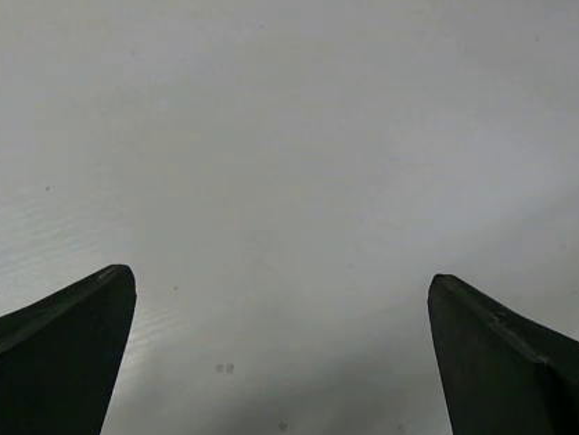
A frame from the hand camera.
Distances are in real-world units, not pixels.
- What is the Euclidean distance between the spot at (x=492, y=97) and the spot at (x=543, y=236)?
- I get 9.6 cm.
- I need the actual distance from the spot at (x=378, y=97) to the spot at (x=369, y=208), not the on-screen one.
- Estimated: 7.3 cm.
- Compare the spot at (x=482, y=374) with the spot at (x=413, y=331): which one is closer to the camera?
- The spot at (x=482, y=374).
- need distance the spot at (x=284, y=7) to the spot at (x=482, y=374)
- I get 28.5 cm.
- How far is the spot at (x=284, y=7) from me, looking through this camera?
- Approximately 33.7 cm.
